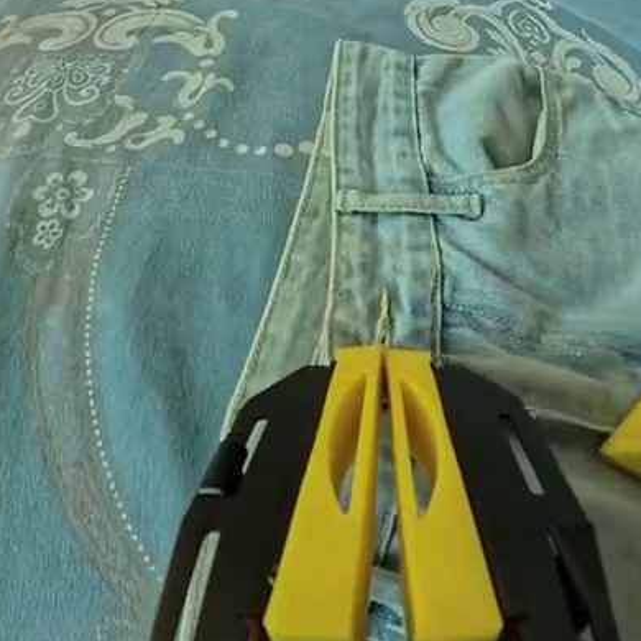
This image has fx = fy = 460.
- range to the patterned blue bedspread at <0, 258> (inches): 14.8
- blue jeans position in the image: <576, 225>
